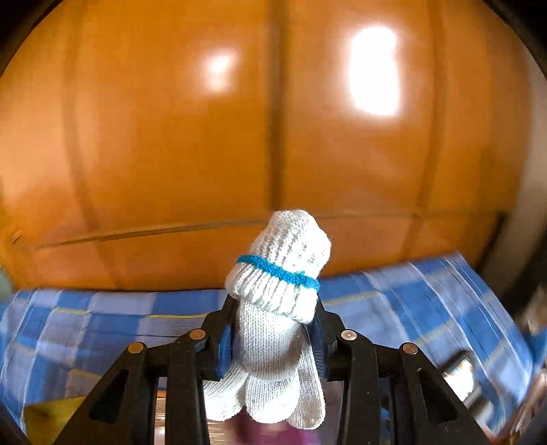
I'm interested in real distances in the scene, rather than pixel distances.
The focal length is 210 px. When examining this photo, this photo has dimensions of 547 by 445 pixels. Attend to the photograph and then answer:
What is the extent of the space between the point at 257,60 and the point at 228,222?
0.28 meters

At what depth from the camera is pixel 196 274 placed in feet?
1.37

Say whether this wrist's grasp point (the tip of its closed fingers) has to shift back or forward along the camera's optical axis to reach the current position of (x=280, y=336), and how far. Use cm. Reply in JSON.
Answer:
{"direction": "back", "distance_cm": 4.6}

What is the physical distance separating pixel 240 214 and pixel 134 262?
25.2 cm

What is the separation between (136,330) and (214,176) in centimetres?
33.0

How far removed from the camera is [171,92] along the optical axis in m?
0.23

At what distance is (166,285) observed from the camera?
1.373ft

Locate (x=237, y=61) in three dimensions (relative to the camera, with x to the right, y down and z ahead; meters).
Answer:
(-0.050, -0.254, 0.219)

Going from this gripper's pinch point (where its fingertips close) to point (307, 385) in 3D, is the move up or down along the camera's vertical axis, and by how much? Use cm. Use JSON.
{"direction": "down", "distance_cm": 4.0}

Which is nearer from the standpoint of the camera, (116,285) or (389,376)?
(389,376)

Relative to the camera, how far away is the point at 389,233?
456 mm

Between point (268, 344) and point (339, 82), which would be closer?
point (268, 344)

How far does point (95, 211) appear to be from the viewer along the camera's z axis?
293mm

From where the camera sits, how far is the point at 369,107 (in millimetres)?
286

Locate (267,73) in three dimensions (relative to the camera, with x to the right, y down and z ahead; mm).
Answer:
(-7, -242, 237)

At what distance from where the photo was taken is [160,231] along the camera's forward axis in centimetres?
34.7

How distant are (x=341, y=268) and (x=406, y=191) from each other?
241 millimetres

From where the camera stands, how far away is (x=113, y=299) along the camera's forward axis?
0.37 metres

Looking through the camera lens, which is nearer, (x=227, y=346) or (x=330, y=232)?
(x=227, y=346)

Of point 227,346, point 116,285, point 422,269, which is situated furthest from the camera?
point 422,269

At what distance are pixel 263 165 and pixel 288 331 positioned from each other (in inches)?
11.15

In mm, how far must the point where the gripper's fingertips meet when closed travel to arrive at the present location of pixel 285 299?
48

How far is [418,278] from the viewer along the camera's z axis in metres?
0.46

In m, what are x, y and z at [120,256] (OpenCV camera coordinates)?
(-0.318, 0.038, 0.358)

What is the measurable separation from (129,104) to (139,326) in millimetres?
399

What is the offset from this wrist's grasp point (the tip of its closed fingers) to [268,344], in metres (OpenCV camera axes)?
(-0.001, 0.011, -0.048)

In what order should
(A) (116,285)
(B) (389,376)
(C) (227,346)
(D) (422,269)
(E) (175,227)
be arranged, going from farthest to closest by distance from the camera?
1. (D) (422,269)
2. (A) (116,285)
3. (E) (175,227)
4. (C) (227,346)
5. (B) (389,376)
